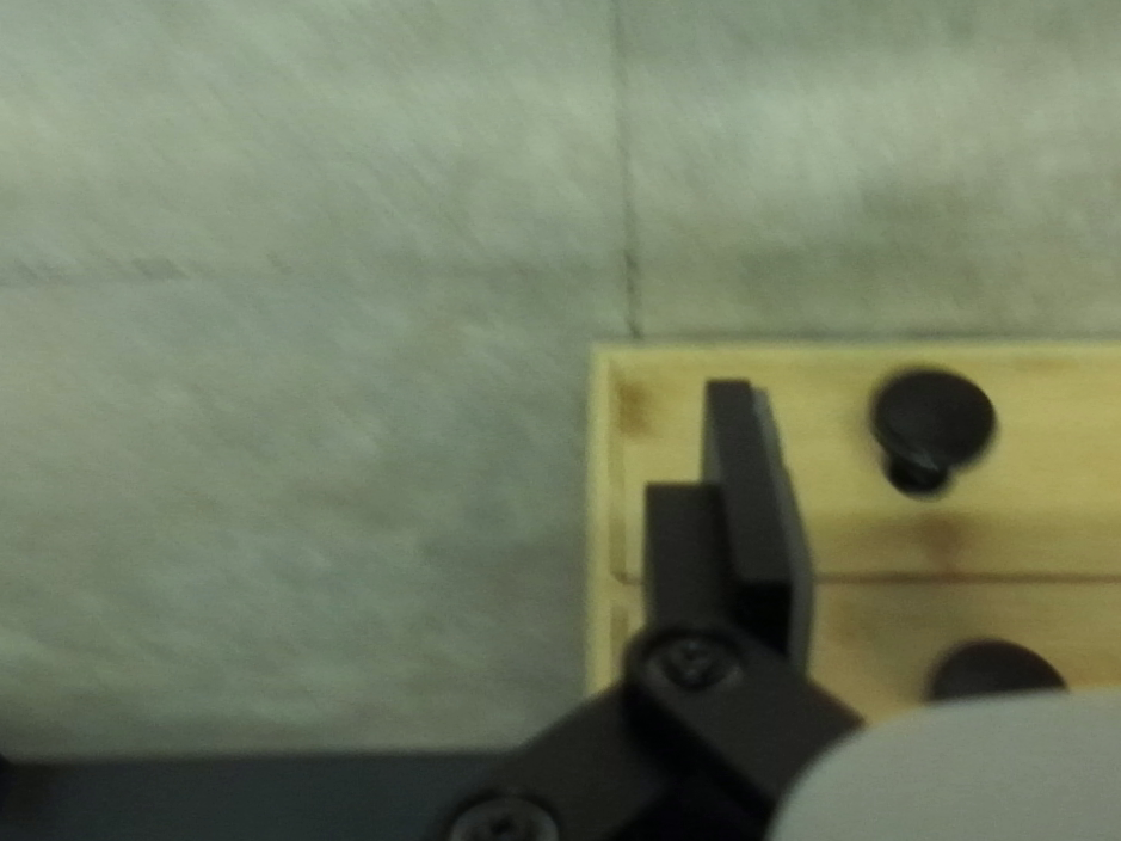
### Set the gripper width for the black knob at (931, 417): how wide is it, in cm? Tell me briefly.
Something like 3.1 cm.

